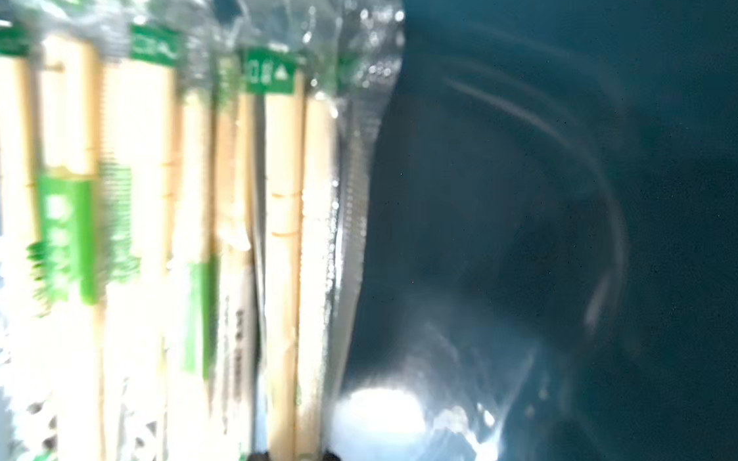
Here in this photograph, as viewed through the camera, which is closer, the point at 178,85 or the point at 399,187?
the point at 178,85

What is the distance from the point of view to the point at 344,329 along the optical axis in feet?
0.334

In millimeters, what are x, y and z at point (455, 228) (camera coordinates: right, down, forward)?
(17, 0, 98)

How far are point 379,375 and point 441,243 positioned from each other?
0.110 feet

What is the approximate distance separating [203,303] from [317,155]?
3.6 centimetres

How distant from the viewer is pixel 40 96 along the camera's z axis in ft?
0.233

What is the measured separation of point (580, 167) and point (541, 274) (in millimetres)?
22

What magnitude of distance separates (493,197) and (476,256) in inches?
0.49

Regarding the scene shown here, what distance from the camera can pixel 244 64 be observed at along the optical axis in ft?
0.238

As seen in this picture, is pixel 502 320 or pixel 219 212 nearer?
pixel 219 212

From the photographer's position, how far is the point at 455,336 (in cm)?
10.5

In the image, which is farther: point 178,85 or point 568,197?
point 568,197

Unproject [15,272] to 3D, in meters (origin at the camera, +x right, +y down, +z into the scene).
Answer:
(-0.074, 0.008, 0.081)

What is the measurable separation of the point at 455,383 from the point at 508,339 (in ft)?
0.051

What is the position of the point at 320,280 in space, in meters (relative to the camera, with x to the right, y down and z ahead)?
(-0.010, 0.009, 0.088)

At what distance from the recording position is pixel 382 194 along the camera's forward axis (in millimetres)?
93

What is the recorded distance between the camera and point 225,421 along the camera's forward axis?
0.093m

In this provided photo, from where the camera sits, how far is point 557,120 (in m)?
0.090

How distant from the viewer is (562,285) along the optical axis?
3.94 inches

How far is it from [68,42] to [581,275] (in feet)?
0.343

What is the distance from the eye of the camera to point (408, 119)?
0.288 feet
